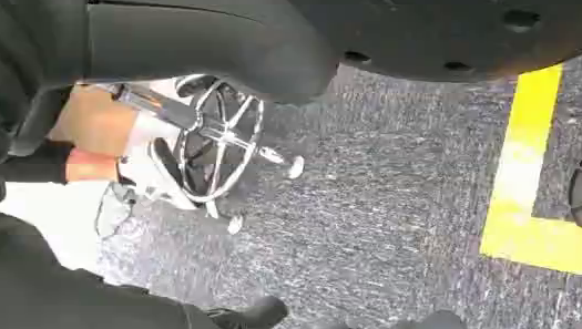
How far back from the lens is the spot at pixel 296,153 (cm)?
103.8 cm

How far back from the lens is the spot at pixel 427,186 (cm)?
75.4 cm

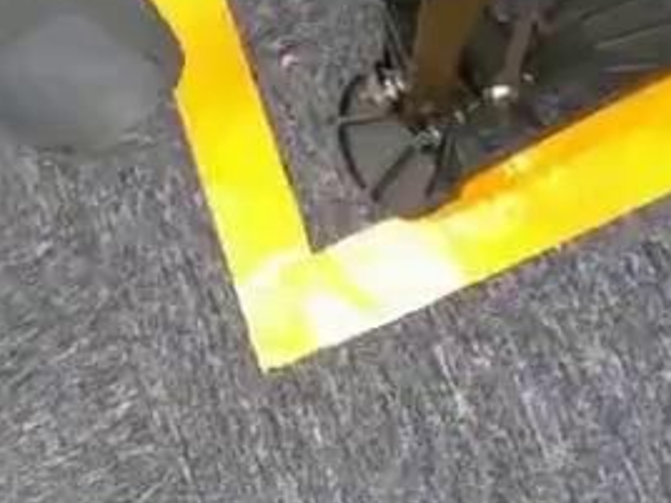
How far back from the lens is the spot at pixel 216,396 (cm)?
75.2 cm

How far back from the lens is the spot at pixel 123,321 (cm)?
79.6 cm

